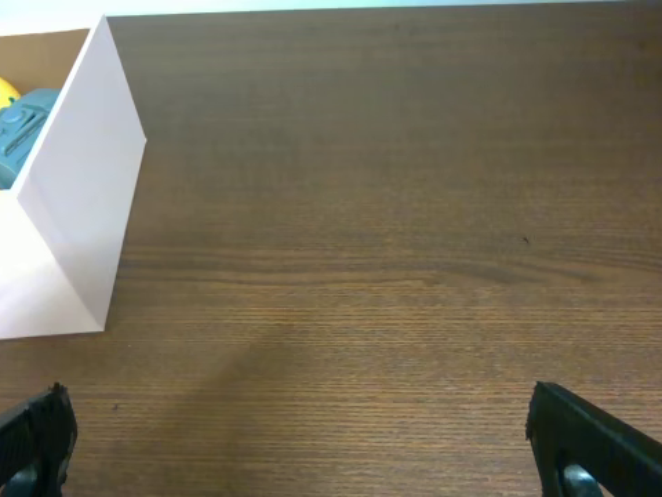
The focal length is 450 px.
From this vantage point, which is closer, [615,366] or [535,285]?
[615,366]

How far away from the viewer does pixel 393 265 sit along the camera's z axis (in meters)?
0.284

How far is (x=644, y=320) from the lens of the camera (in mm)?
266

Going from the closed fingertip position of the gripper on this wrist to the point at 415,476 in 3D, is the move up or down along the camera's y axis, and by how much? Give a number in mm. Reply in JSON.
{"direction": "down", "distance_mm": 68}

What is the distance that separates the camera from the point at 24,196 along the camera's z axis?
6.89 inches

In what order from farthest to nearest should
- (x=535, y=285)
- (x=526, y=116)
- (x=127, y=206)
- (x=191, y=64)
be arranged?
(x=191, y=64) → (x=526, y=116) → (x=127, y=206) → (x=535, y=285)

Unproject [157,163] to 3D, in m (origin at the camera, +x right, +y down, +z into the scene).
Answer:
(-0.137, -0.067, 0.342)

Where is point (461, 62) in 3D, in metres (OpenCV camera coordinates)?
(0.131, -0.188, 0.466)

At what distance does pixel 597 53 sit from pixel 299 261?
0.417m

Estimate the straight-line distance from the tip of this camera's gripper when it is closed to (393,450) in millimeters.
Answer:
136

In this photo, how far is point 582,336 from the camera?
0.843 feet

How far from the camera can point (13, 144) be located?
0.798 ft

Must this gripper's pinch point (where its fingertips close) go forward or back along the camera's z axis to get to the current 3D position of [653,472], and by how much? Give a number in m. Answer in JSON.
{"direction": "back", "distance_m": 0.028}

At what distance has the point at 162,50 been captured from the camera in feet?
1.559

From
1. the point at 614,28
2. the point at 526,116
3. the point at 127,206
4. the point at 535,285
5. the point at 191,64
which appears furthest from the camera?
the point at 614,28

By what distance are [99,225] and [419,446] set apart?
0.689 feet

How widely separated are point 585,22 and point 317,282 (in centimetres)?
48.8

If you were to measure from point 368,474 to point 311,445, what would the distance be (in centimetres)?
2.9

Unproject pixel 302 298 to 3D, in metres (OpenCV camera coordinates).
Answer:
(-0.017, 0.030, 0.264)

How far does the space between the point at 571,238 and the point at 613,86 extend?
8.85 inches

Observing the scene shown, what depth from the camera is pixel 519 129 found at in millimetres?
388

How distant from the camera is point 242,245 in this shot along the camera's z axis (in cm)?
29.0

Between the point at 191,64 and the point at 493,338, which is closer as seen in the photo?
the point at 493,338

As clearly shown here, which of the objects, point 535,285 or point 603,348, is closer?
point 603,348

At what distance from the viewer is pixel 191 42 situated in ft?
1.605

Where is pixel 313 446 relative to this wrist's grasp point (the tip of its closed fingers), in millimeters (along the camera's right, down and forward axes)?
(1, 58, 115)

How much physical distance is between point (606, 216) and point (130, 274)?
12.56 inches
